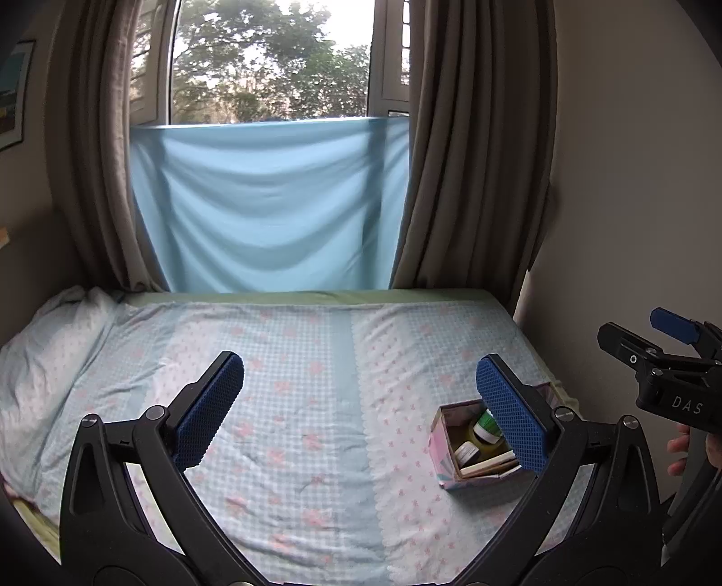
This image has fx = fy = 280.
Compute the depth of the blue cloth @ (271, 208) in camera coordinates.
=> 894 millimetres
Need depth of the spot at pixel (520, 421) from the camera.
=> 71 millimetres
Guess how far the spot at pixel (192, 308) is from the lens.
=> 832 millimetres
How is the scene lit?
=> Daylight from the window, dim indoors
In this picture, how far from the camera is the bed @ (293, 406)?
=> 569 millimetres
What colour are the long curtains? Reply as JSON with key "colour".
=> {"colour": "greyish brown"}
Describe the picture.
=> A gripper with blue pads is held over a bed with a patterned sheet and a small open box of items, in front of a curtained window.
